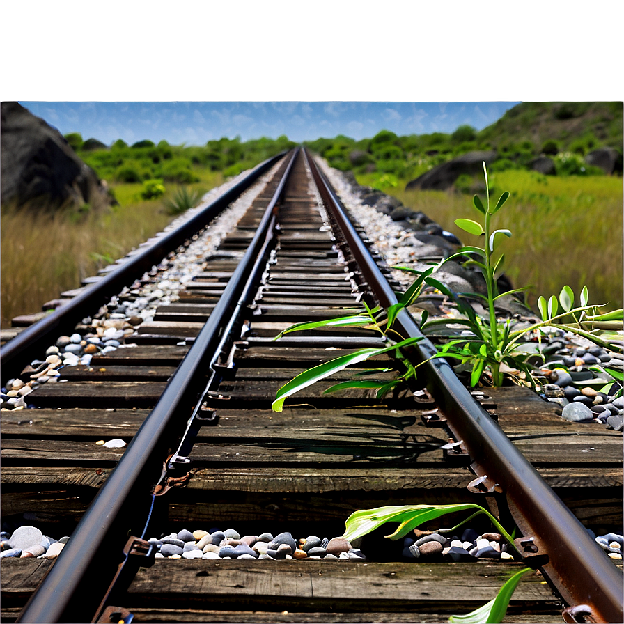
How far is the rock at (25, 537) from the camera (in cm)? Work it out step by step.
Edges: (9, 539), (42, 538)
Actual size ≈ 10.0 cm
Size in pixels = √((42 - 9)² + (539 - 538)²) = 33 px
Focal length ≈ 540 px
Depth = focal length · actual size / size in pixels = 540 · 10.0 / 33 = 163.6 cm
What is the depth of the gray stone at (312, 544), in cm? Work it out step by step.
Edges: (301, 548), (321, 539)
Actual size ≈ 6.2 cm
Size in pixels = √((321 - 301)² + (548 - 539)²) = 22 px
Depth = focal length · actual size / size in pixels = 540 · 6.2 / 22 = 152.2 cm
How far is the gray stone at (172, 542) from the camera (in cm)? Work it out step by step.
Edges: (160, 539), (184, 544)
Actual size ≈ 7.2 cm
Size in pixels = √((184 - 160)² + (544 - 539)²) = 25 px
Depth = focal length · actual size / size in pixels = 540 · 7.2 / 25 = 155.5 cm
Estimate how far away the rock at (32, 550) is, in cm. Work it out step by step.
Edges: (22, 551), (44, 550)
Actual size ≈ 6.6 cm
Size in pixels = √((44 - 22)² + (551 - 550)²) = 22 px
Depth = focal length · actual size / size in pixels = 540 · 6.6 / 22 = 162.0 cm
